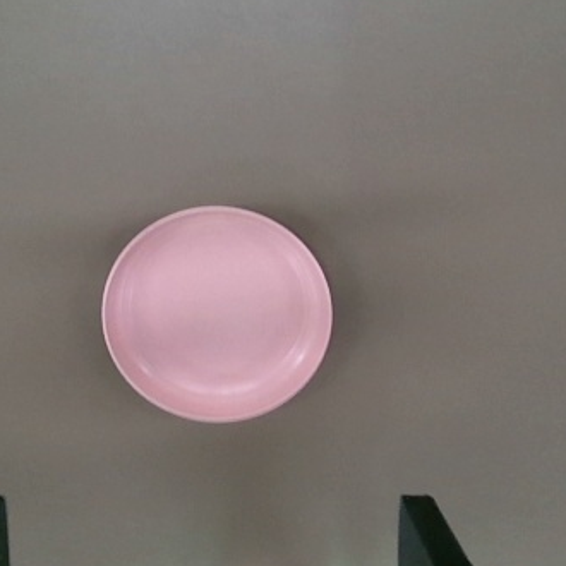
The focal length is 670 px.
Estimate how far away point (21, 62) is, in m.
0.535
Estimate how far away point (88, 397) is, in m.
0.622
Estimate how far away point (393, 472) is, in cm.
64.9
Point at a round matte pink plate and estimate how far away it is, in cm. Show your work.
Pixel: (216, 311)
Opposite edges: (103, 313), (331, 313)
Size in pixels = 331 − 103 = 228 px
Real size ≈ 19.7 cm
Distance = focal length × real size / size in pixels = 670 × 19.7 / 228 = 57.9 cm
